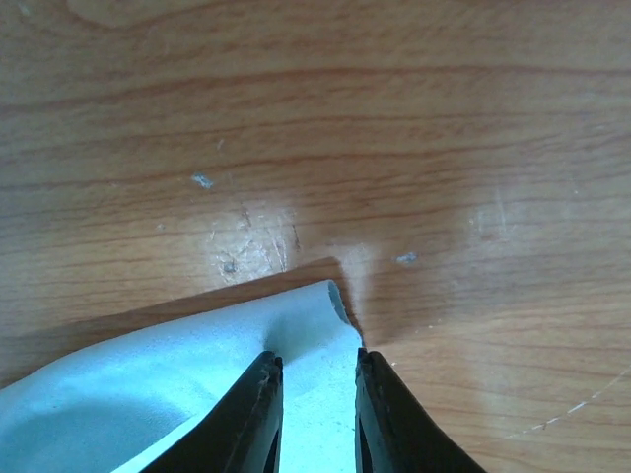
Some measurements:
The horizontal and vertical correction to target the cloth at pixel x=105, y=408 is 64 mm left and 25 mm down.
